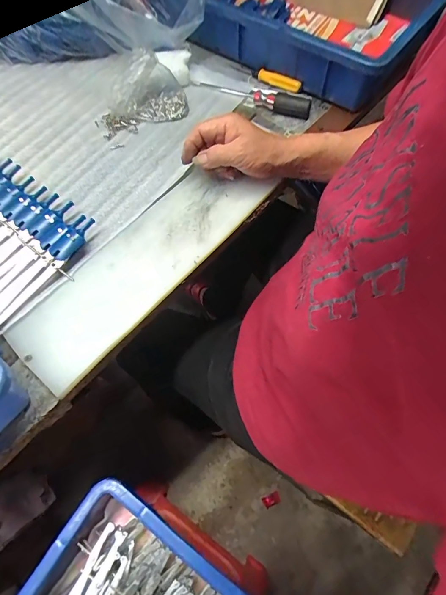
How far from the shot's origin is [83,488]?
0.780 meters

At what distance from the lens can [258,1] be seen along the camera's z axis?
1.865 ft

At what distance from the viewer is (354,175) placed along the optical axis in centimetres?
26.0

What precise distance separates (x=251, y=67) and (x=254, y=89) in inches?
1.68

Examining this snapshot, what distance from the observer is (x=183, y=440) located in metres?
0.898

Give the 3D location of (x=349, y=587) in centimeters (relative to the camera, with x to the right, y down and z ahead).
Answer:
(28.6, 65.8, 76.1)

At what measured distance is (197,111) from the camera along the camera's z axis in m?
0.470

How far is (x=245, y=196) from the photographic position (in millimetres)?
389

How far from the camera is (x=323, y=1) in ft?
1.855

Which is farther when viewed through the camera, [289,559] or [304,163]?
[289,559]

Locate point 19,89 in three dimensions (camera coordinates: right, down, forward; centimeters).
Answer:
(-28.0, -28.5, 46.1)

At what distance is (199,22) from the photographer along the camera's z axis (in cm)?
45.7

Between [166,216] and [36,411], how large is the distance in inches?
9.34

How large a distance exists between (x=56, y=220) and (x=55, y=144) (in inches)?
5.69

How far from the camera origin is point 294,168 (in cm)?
38.2

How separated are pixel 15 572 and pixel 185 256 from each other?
781 millimetres

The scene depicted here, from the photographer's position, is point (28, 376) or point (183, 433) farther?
point (183, 433)

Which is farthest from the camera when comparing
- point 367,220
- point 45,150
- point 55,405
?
point 45,150

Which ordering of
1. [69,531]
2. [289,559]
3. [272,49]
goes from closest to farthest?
[69,531] → [272,49] → [289,559]

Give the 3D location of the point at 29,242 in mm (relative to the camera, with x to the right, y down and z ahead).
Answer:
(-208, -59, 360)

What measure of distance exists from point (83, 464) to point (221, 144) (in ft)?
2.581

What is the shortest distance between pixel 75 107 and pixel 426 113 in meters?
0.447

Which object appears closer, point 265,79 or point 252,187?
point 252,187
